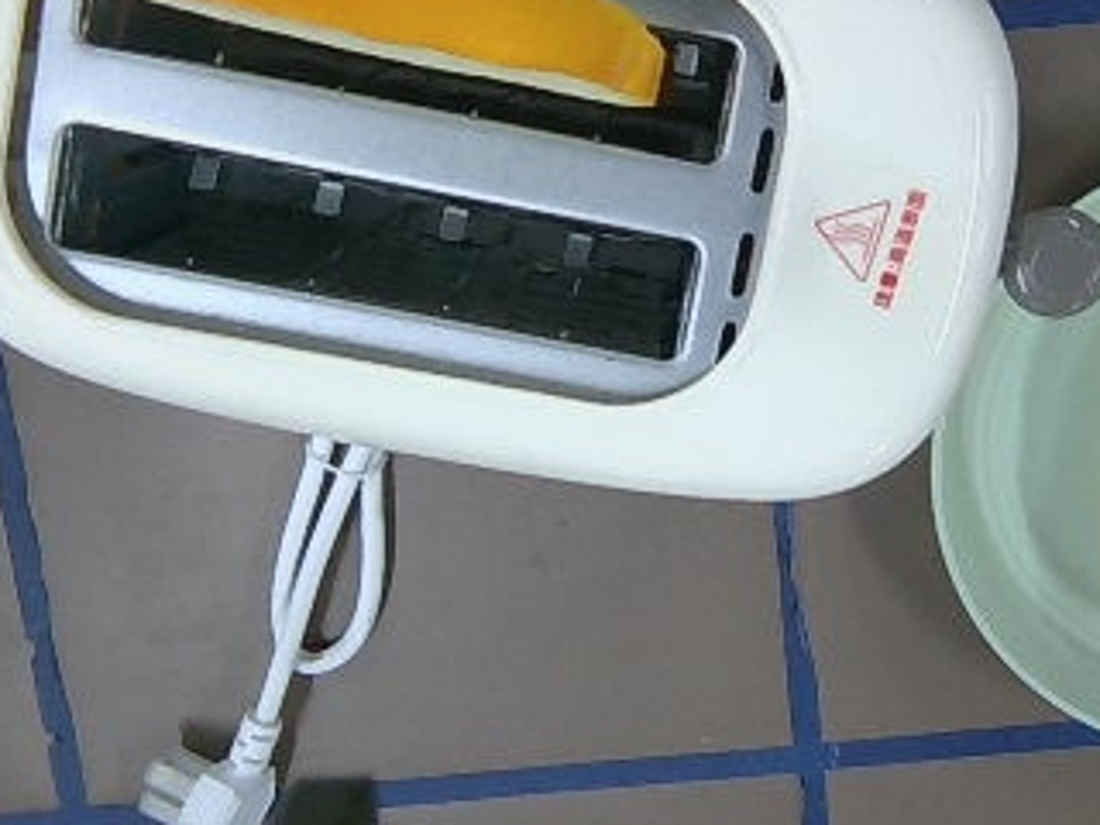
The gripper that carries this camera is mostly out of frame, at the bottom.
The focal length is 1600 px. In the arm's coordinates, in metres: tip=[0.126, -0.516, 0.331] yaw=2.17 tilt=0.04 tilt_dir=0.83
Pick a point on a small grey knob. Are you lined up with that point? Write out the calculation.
Small grey knob: at (1053, 249)
Where the gripper would land: (787, 380)
Gap right in the picture ≈ 0.058 m
Gap up in the picture ≈ 0.022 m
Picture right, in the arm's axes = (cos(yaw), sin(yaw)) = (cos(2.17), sin(2.17)) = (-0.564, 0.826)
Picture up, in the arm's axes = (-sin(yaw), cos(yaw)) = (-0.826, -0.564)
Move = gap right * picture right + gap up * picture up = 0.058 * (-0.564, 0.826) + 0.022 * (-0.826, -0.564) = (-0.051, 0.036) m
New position = tip + move = (0.126, -0.516) + (-0.051, 0.036) = (0.075, -0.480) m
Length of the move = sqrt((-0.051)^2 + 0.036^2) = 0.062 m
Lined up (within 0.02 m)? 0.062 >= 0.02, so no
